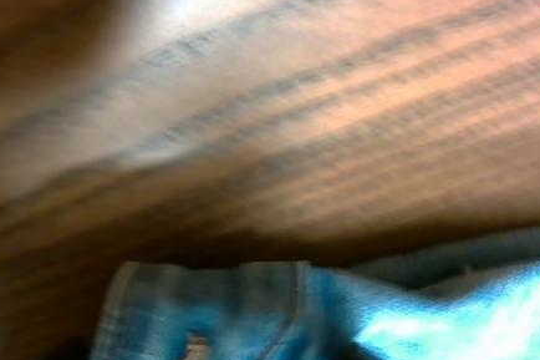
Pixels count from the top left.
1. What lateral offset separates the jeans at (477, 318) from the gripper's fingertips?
Estimate: 2.7 in to the right.
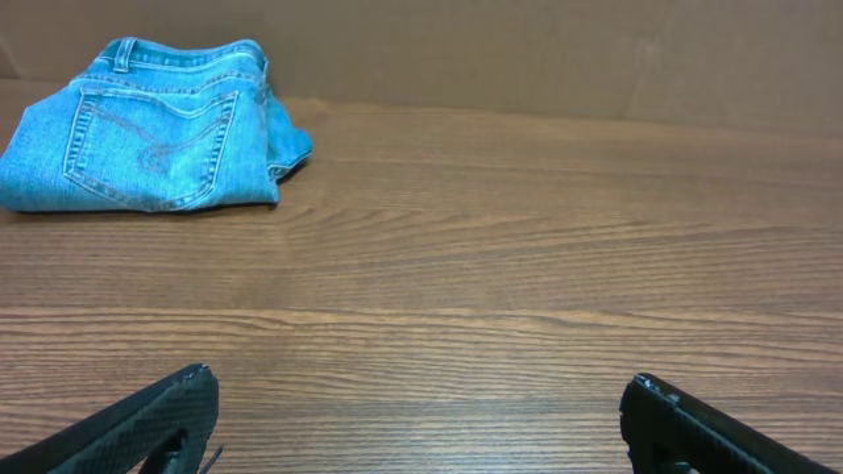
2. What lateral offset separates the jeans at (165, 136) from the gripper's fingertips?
Estimate: 9.2 in to the left.
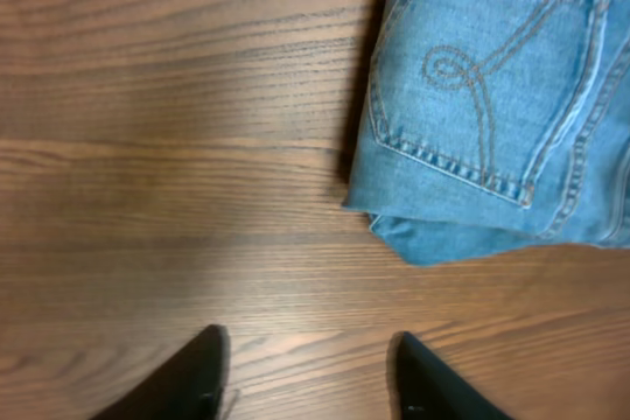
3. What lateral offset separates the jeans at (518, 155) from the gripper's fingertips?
Estimate: 5.3 in to the right.
